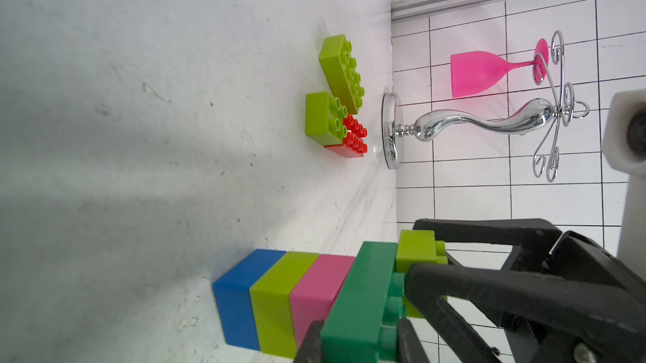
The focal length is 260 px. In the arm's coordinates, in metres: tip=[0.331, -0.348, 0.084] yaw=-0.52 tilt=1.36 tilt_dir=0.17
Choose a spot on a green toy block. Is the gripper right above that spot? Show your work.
Green toy block: pixel (270, 291)
Going straight down, the gripper lands at: (259, 321)
Offset right in the image: about 0.001 m
Offset up in the image: about 0.011 m
Image right, in the arm's axes = (cos(yaw), sin(yaw)) = (cos(-0.52), sin(-0.52)) = (0.868, -0.497)
Image up, in the arm's axes = (-sin(yaw), cos(yaw)) = (0.497, 0.868)
Move = offset right * image right + offset up * image up = 0.001 * (0.868, -0.497) + 0.011 * (0.497, 0.868) = (0.006, 0.009) m
New position = tip + move = (0.331, -0.348) + (0.006, 0.009) = (0.337, -0.339) m
Length of the move = sqrt(0.006^2 + 0.009^2) = 0.011 m
Lined up (within 0.02 m)? 0.011 < 0.02, so yes
